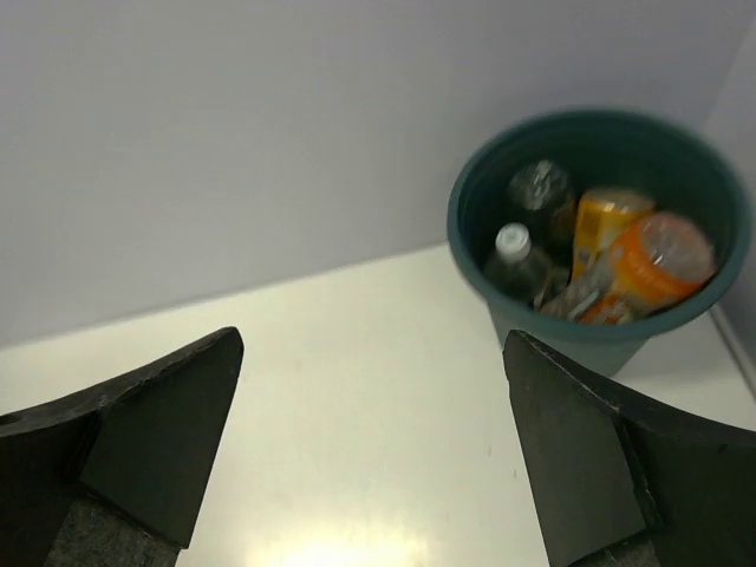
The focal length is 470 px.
Which is the shorter reach from the fingertips, the bottle at (521, 271) or the dark teal bin at (642, 152)? Tell me briefly.
Answer: the bottle
